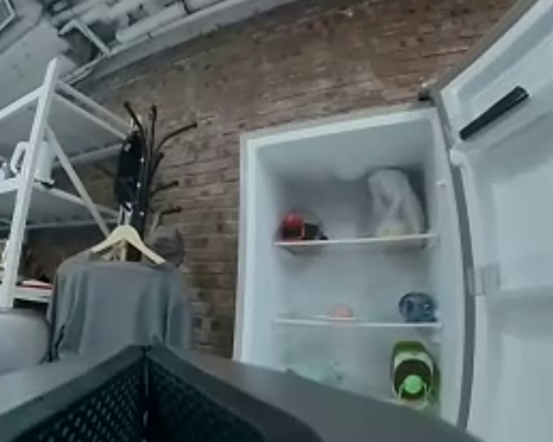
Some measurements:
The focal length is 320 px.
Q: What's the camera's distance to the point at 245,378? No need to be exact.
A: 4 in.
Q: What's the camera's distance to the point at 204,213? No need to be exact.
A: 58 in.
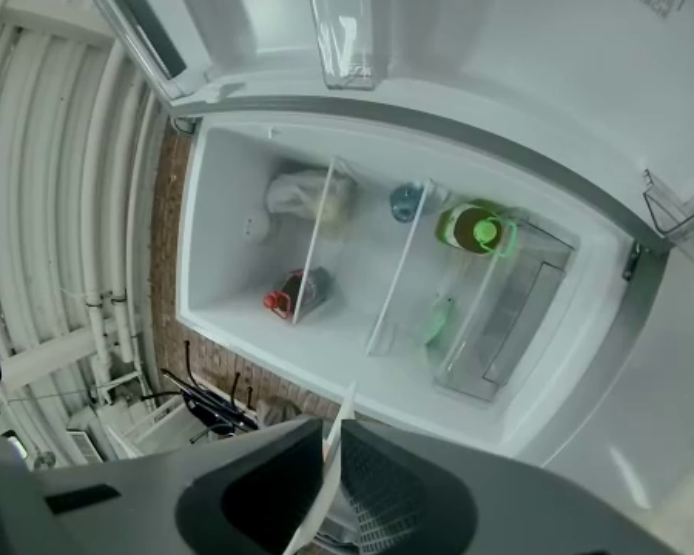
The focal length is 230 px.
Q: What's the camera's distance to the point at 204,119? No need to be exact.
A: 15 in.
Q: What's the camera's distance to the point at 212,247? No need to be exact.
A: 20 in.
